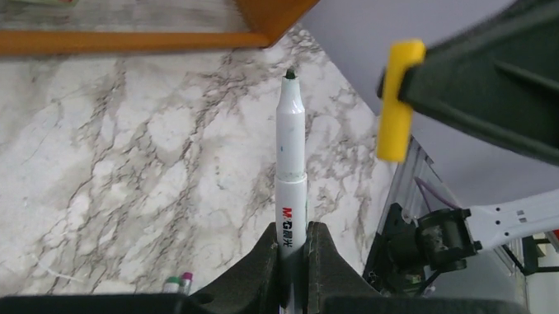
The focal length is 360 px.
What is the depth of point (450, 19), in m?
0.619
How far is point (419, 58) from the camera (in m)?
0.120
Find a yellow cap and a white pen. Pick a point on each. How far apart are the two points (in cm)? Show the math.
Yellow cap: at (406, 55), depth ≈ 12.1 cm
White pen: at (289, 179), depth ≈ 10.2 cm
Offset across the image ≈ 5.7 cm
Depth offset = 12.1 - 10.2 = 1.9 cm
Total distance = √(offset across the image² + depth offset²) = √(5.7² + 1.9²) = 6.0 cm
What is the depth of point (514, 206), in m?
0.475
